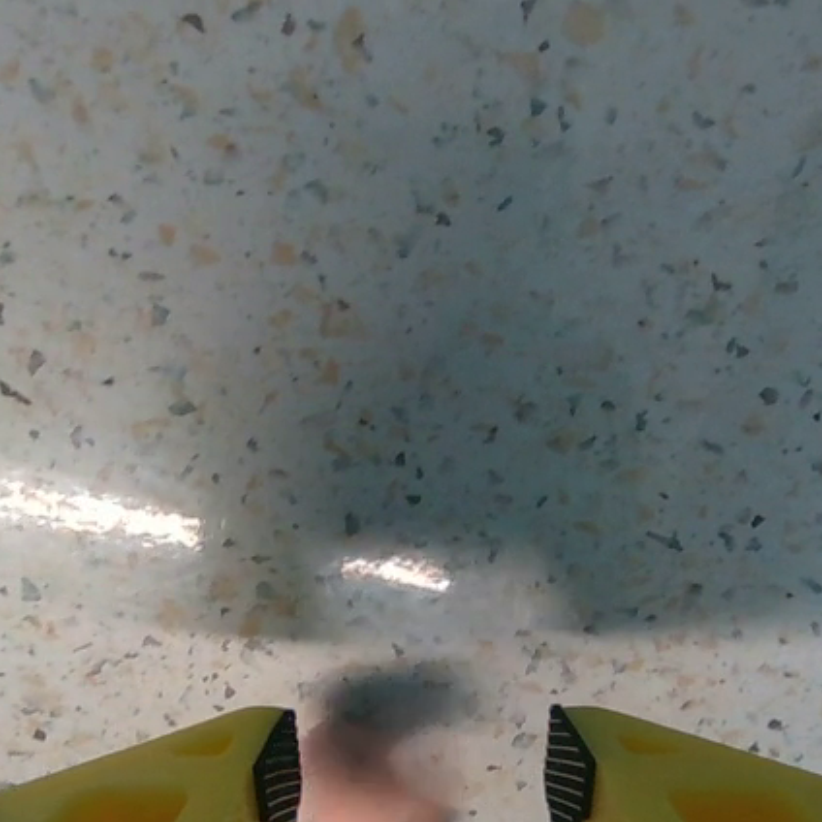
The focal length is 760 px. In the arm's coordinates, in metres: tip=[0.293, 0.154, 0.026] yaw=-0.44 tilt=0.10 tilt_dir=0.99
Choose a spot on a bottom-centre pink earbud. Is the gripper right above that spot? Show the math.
Bottom-centre pink earbud: at (363, 793)
Going straight down, the gripper lands at: (418, 663)
Offset right in the image: about -0.010 m
Offset up in the image: about -0.024 m
Image right, in the arm's axes = (cos(yaw), sin(yaw)) = (cos(-0.44), sin(-0.44)) = (0.905, -0.426)
Image up, in the arm's axes = (-sin(yaw), cos(yaw)) = (0.426, 0.905)
Move = offset right * image right + offset up * image up = -0.010 * (0.905, -0.426) + (-0.024) * (0.426, 0.905) = (-0.019, -0.017) m
Target = tip + move = (0.293, 0.154) + (-0.019, -0.017) = (0.274, 0.137) m
Distance to move = sqrt((-0.019)^2 + (-0.017)^2) = 0.025 m
Lined up (within 0.02 m)? 0.025 >= 0.02, so no
